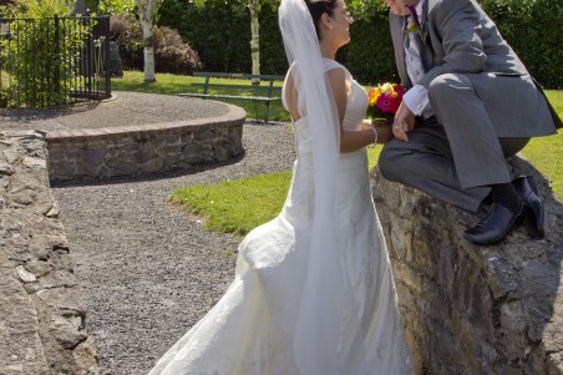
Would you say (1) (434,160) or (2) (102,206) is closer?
(1) (434,160)

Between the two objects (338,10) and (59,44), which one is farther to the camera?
(59,44)

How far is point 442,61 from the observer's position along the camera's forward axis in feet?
15.0

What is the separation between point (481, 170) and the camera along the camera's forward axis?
431 cm

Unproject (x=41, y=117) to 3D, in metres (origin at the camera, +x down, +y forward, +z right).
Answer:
(-0.95, 13.28, -3.25)

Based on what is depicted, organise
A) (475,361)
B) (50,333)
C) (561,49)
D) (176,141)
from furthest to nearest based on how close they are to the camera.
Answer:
(561,49)
(176,141)
(475,361)
(50,333)

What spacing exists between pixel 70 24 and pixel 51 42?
44 centimetres

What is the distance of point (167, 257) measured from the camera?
794 centimetres

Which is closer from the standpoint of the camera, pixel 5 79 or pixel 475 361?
pixel 475 361

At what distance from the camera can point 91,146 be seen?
11.5 metres

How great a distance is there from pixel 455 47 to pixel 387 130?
2.05 ft

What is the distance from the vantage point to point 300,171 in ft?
16.1

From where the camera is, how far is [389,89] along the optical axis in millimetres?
4962

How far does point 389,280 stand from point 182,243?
3.74 meters

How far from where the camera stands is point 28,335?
352 centimetres

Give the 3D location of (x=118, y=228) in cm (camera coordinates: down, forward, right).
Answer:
(38, 901, -149)

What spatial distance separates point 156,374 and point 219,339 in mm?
434

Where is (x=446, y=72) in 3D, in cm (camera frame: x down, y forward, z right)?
(-52, 438, 75)

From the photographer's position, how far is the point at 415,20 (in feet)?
15.7

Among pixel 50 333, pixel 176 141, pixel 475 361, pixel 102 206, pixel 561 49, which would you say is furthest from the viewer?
pixel 561 49

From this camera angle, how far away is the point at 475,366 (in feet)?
14.3

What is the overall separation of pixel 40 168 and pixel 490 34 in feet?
7.41

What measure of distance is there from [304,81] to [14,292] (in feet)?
5.71
